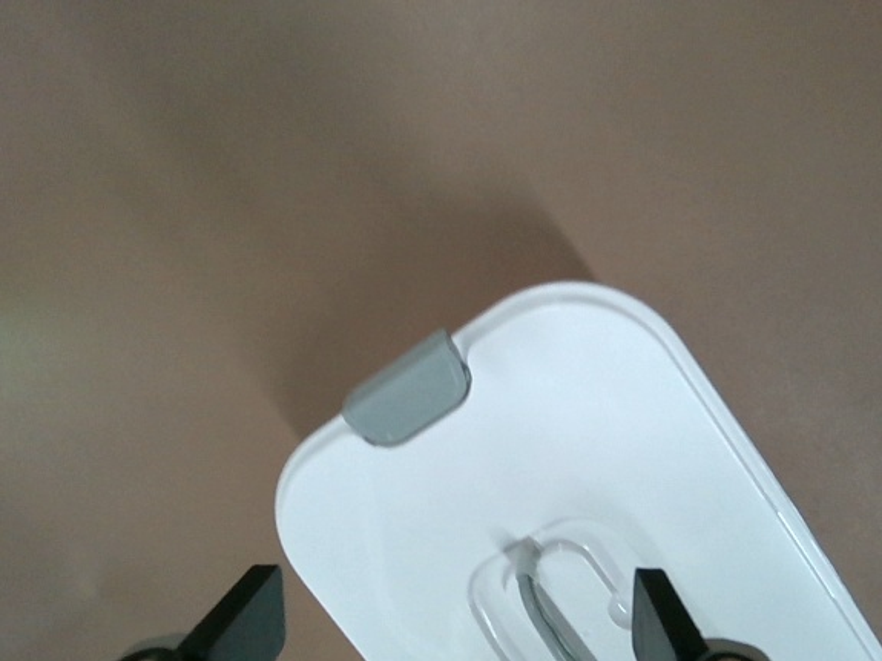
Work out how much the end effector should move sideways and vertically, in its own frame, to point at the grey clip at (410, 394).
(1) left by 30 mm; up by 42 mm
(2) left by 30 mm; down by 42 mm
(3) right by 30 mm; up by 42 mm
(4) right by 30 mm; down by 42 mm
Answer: 1
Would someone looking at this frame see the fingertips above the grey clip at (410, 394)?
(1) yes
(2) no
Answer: 2
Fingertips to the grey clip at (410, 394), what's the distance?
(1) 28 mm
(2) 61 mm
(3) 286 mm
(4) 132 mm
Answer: 4
